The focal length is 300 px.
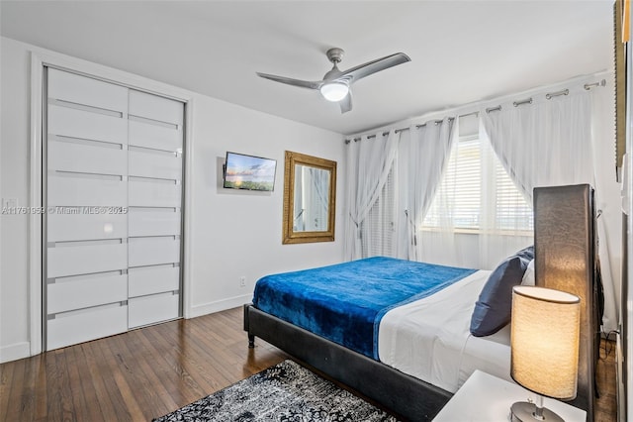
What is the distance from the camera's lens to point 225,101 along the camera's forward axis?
12.7 ft

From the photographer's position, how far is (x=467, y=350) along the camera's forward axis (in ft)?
4.99

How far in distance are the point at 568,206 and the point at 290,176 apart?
3721mm

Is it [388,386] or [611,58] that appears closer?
[388,386]

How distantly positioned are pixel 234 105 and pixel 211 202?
1311 millimetres

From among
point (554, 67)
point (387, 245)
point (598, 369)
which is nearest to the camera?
point (598, 369)

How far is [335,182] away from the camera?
17.3ft

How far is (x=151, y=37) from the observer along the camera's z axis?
2.47 metres

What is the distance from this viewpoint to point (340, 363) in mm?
1989

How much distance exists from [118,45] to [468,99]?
3.73 metres

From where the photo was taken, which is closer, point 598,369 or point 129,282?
point 598,369

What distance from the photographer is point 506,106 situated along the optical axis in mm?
3533

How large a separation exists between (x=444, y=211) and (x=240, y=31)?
10.3ft

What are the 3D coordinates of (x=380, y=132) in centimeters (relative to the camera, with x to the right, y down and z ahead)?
(101, -125, 482)

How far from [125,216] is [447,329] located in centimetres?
317

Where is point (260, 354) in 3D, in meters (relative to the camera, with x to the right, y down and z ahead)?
(-0.49, 1.26, 2.67)

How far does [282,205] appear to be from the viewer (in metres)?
4.52

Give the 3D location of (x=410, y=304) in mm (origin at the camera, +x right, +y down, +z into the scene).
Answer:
(634, 628, 2035)

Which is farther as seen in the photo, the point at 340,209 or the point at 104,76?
the point at 340,209

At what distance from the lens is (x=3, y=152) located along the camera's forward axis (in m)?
2.49

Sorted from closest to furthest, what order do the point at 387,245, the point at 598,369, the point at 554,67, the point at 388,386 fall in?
the point at 388,386, the point at 598,369, the point at 554,67, the point at 387,245

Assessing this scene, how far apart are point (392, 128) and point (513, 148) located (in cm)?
172

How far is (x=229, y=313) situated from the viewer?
374 centimetres
